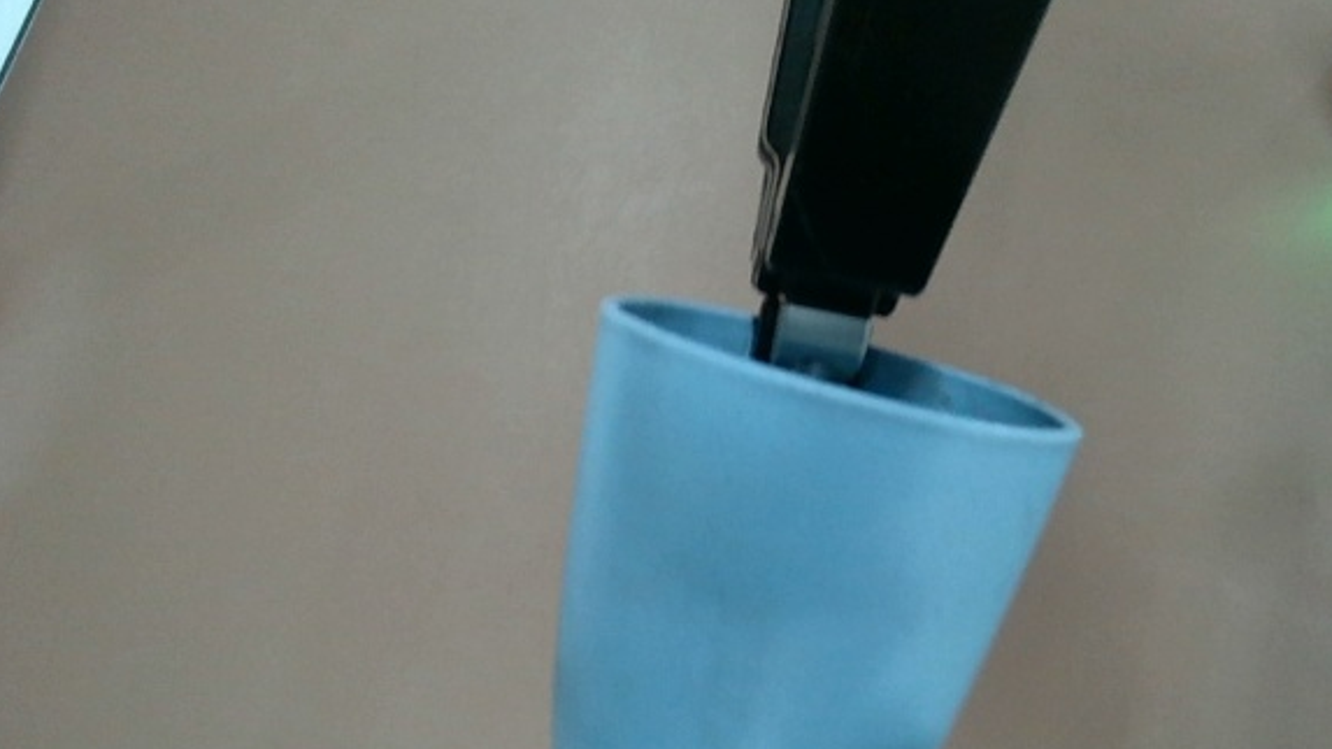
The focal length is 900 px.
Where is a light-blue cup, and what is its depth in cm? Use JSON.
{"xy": [800, 550], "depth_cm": 15.4}
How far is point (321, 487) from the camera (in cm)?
57.6
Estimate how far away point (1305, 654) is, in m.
0.65
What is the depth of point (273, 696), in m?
0.56
